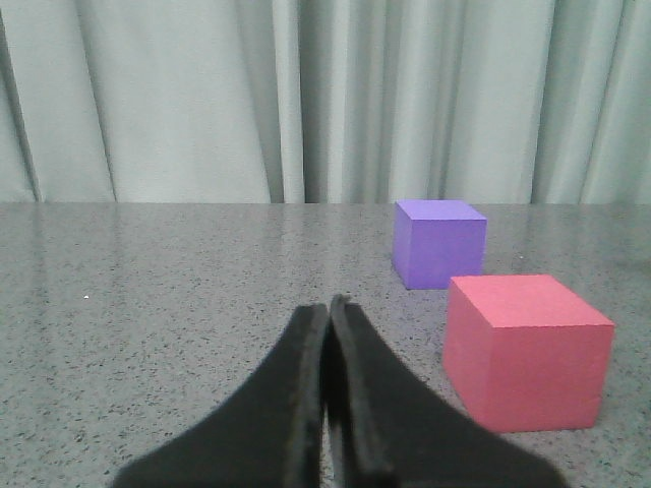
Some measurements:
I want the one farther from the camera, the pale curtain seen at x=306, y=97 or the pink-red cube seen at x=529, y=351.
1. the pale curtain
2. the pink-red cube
1
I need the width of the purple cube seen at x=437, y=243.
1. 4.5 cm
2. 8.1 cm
2
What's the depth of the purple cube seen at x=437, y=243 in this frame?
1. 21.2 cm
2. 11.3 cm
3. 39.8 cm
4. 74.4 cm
3
